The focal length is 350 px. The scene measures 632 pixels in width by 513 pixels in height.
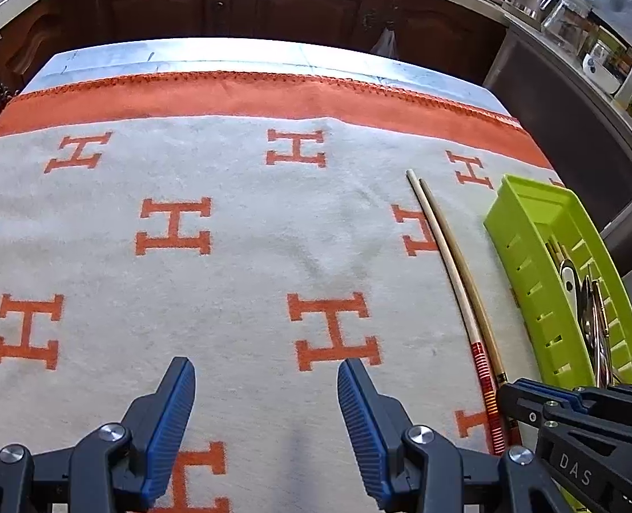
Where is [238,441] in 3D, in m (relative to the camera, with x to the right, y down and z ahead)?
(-0.034, 0.087, 0.146)

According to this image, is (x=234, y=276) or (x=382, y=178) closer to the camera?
(x=234, y=276)

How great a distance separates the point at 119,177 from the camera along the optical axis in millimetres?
216

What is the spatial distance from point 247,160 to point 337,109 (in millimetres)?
119

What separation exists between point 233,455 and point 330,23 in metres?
0.893

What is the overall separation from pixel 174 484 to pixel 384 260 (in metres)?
0.178

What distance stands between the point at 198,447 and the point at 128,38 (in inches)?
34.10

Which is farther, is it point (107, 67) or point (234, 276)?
point (107, 67)

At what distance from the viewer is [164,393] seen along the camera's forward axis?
8.8 centimetres

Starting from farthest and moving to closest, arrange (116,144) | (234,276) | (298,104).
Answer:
(298,104)
(116,144)
(234,276)

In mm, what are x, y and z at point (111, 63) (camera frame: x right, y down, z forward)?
(-228, -235, 316)

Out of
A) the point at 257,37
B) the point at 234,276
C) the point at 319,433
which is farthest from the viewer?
the point at 257,37

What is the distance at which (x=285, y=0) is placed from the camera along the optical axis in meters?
0.658

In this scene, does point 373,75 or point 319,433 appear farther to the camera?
point 373,75

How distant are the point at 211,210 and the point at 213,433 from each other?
5.35 inches

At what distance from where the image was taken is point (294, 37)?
29.36 inches

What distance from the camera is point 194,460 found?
13.5 centimetres

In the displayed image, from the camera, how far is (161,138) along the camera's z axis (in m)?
0.246

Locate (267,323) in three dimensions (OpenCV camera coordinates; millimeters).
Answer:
(-26, 36, 184)

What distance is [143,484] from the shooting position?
0.193 ft

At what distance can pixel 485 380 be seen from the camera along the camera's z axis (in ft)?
0.635

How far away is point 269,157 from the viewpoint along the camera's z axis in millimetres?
256

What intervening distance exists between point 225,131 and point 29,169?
0.543 ft
